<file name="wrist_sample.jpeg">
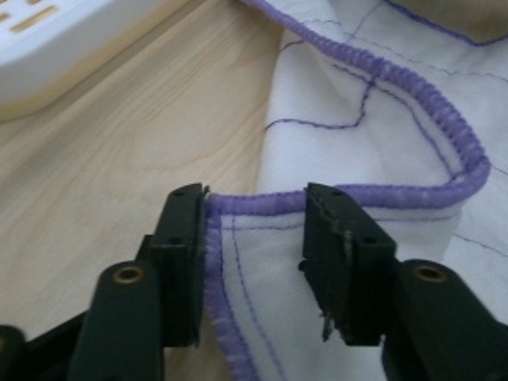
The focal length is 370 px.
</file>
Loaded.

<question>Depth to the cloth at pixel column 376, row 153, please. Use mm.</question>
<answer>136 millimeters</answer>
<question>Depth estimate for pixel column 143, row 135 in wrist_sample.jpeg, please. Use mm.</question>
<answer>138 millimeters</answer>
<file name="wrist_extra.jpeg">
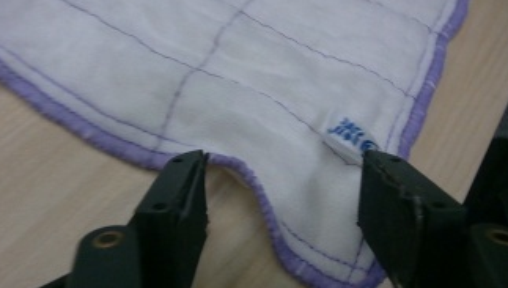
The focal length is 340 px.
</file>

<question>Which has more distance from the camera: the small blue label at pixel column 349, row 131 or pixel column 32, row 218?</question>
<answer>the small blue label at pixel column 349, row 131</answer>
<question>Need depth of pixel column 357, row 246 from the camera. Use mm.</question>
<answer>111 millimeters</answer>
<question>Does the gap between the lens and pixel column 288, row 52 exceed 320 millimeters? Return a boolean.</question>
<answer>false</answer>
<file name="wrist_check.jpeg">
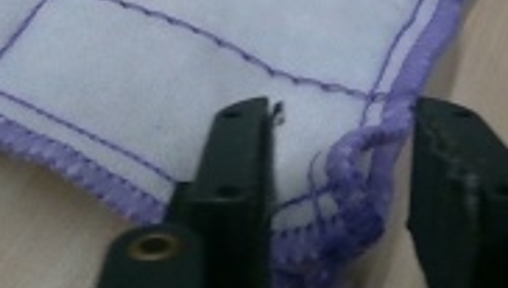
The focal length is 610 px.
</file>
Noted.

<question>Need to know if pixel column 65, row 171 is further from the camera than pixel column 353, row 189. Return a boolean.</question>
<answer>true</answer>
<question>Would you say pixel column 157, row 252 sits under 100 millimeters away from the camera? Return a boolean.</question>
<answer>true</answer>
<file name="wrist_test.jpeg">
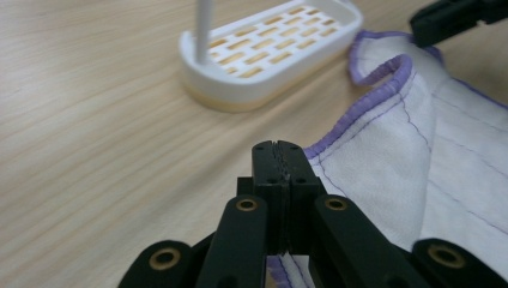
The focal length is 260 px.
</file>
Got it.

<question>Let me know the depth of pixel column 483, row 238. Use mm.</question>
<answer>142 millimeters</answer>
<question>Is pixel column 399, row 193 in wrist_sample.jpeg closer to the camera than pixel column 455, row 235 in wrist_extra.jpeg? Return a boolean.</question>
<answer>false</answer>
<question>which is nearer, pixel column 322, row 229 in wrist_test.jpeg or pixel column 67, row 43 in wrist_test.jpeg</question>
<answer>pixel column 322, row 229 in wrist_test.jpeg</answer>
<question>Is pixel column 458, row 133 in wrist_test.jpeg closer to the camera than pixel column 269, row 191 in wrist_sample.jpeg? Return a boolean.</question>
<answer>false</answer>
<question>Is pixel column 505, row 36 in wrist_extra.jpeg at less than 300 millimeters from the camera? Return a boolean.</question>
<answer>true</answer>
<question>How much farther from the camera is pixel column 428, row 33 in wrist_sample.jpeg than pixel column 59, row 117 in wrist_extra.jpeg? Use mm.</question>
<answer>87 millimeters</answer>
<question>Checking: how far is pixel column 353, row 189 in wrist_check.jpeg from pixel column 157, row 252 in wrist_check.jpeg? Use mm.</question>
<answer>39 millimeters</answer>
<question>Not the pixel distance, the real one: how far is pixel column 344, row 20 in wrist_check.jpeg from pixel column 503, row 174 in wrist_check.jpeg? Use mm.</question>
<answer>78 millimeters</answer>
